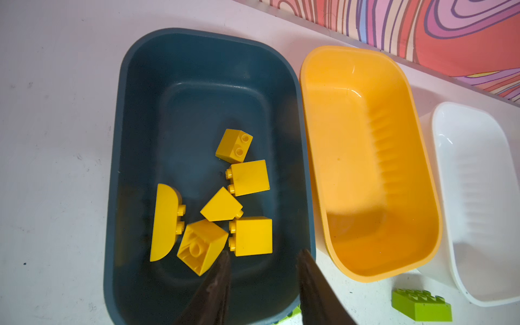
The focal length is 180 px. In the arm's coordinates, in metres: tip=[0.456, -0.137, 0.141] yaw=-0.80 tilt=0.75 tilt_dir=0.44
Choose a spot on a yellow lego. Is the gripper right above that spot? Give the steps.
Yellow lego: pixel (204, 238)
Going straight down, the gripper lands at: (233, 236)
Offset right in the picture ≈ -0.028 m
Offset up in the picture ≈ 0.000 m
Picture right, in the arm's axes = (cos(yaw), sin(yaw)) = (cos(-0.80), sin(-0.80)) = (0.697, -0.717)
Picture up, in the arm's axes = (-sin(yaw), cos(yaw)) = (0.717, 0.697)
Move = offset right × picture right + offset up × picture up = -0.028 × (0.697, -0.717) + 0.000 × (0.717, 0.697) = (-0.020, 0.020) m
New position = tip + move = (0.456, -0.137) + (-0.020, 0.020) = (0.436, -0.117) m
Distance to move = √((-0.020)² + 0.020²) = 0.028 m
Lined up (within 0.02 m)? 0.028 ≥ 0.02, so no
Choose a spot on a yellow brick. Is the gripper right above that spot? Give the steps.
Yellow brick: pixel (235, 142)
Going straight down, the gripper lands at: (233, 236)
Offset right in the picture ≈ 0.000 m
Offset up in the picture ≈ 0.092 m
Picture right, in the arm's axes = (cos(yaw), sin(yaw)) = (cos(-0.80), sin(-0.80)) = (0.697, -0.717)
Picture up, in the arm's axes = (-sin(yaw), cos(yaw)) = (0.717, 0.697)
Move = offset right × picture right + offset up × picture up = 0.000 × (0.697, -0.717) + 0.092 × (0.717, 0.697) = (0.066, 0.064) m
New position = tip + move = (0.456, -0.137) + (0.066, 0.064) = (0.522, -0.073) m
Distance to move = √(0.066² + 0.064²) = 0.092 m
Lined up (within 0.02 m)? 0.092 ≥ 0.02, so no
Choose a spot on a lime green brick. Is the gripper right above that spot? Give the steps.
Lime green brick: pixel (423, 307)
Going straight down, the gripper lands at: (233, 236)
Offset right in the picture ≈ 0.244 m
Offset up in the picture ≈ -0.090 m
Picture right, in the arm's axes = (cos(yaw), sin(yaw)) = (cos(-0.80), sin(-0.80)) = (0.697, -0.717)
Picture up, in the arm's axes = (-sin(yaw), cos(yaw)) = (0.717, 0.697)
Move = offset right × picture right + offset up × picture up = 0.244 × (0.697, -0.717) + (-0.090) × (0.717, 0.697) = (0.106, -0.238) m
New position = tip + move = (0.456, -0.137) + (0.106, -0.238) = (0.562, -0.375) m
Distance to move = √(0.106² + (-0.238)²) = 0.261 m
Lined up (within 0.02 m)? 0.261 ≥ 0.02, so no
